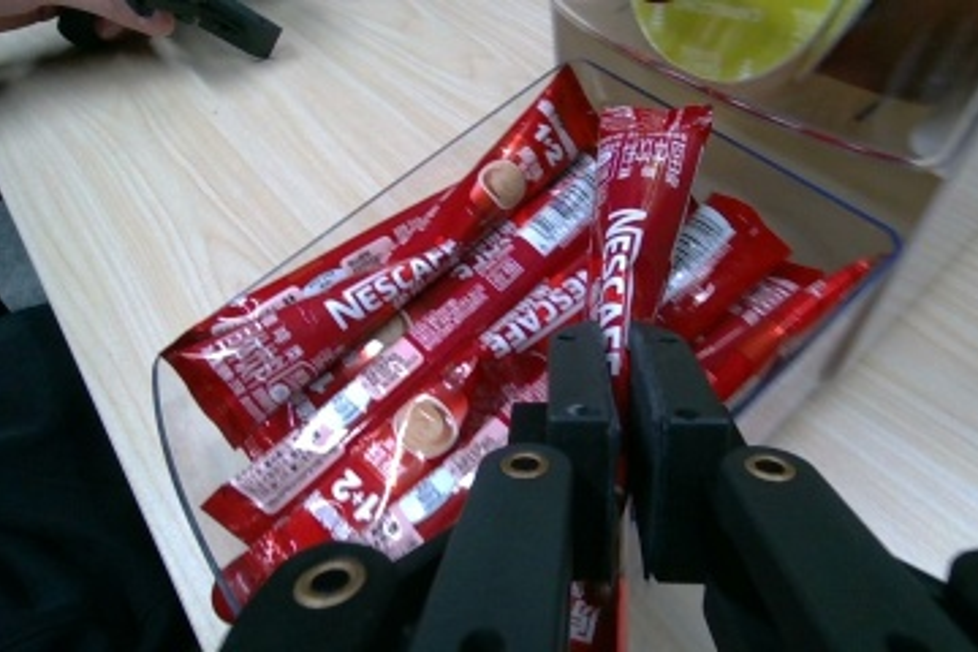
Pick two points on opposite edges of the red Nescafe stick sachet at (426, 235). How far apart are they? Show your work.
Actual size: about 14.3 cm
Endpoints: (196, 401), (593, 116)
Size in the image = sqrt((593 - 196)^2 + (401 - 116)^2) = 489 px
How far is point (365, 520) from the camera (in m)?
0.14
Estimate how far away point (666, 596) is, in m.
0.17
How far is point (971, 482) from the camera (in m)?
0.19
